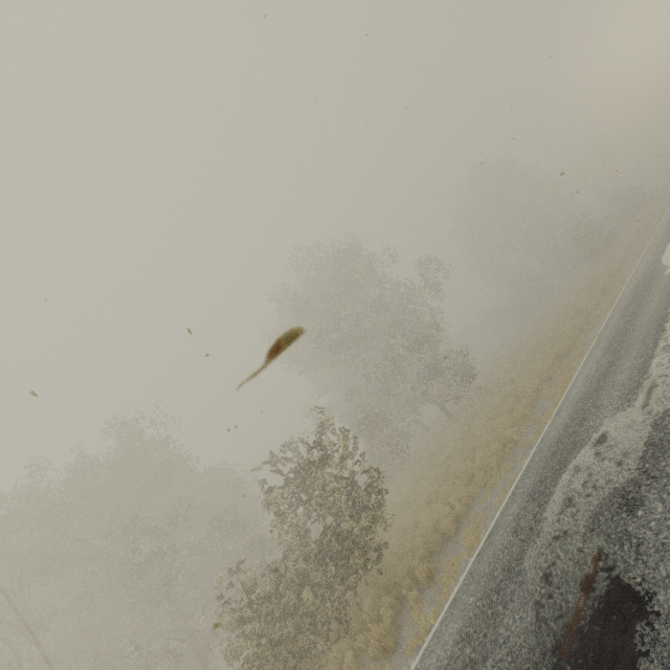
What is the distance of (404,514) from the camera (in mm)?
15688

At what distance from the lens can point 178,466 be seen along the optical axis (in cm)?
2123

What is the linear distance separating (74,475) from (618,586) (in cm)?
2377

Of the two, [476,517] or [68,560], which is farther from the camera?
[68,560]

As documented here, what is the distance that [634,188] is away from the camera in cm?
3447

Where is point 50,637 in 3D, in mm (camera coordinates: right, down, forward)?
(-15113, 16059, 17812)

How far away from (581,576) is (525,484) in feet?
13.1

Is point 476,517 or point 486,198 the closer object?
point 476,517

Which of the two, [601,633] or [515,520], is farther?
[515,520]

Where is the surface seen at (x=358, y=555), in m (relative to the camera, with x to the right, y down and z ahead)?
(0.72, 6.75, 10.27)

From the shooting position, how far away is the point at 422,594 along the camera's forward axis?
28.9 ft

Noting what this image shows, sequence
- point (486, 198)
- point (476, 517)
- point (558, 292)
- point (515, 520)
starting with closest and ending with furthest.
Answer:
1. point (515, 520)
2. point (476, 517)
3. point (558, 292)
4. point (486, 198)

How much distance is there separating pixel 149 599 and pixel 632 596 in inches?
791

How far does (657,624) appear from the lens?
11.5 feet

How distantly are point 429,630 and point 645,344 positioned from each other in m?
8.92

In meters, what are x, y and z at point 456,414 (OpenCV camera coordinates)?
(9.10, 5.90, 25.00)

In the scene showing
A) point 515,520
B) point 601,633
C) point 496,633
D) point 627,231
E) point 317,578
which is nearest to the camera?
point 601,633

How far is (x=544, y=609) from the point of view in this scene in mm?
4824

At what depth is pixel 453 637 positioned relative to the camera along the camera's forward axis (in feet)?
19.9

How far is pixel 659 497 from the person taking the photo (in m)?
4.75
